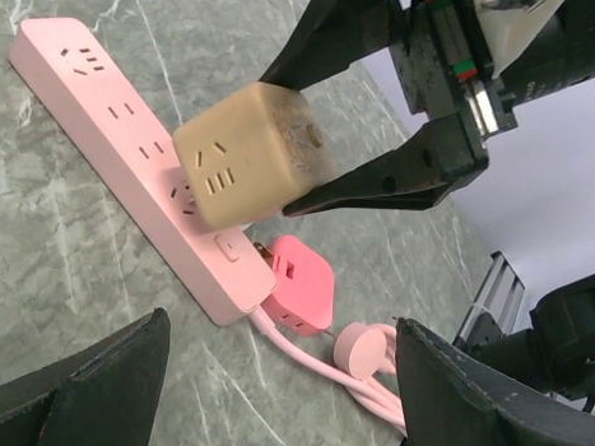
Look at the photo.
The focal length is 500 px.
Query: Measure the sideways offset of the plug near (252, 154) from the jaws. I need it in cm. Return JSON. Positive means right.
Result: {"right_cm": -1.8}
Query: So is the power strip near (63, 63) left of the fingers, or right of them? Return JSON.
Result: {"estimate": "left"}
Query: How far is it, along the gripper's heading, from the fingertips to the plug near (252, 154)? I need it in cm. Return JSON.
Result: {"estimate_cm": 10.6}
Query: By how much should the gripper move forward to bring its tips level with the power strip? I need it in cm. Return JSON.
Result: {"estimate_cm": 17.5}
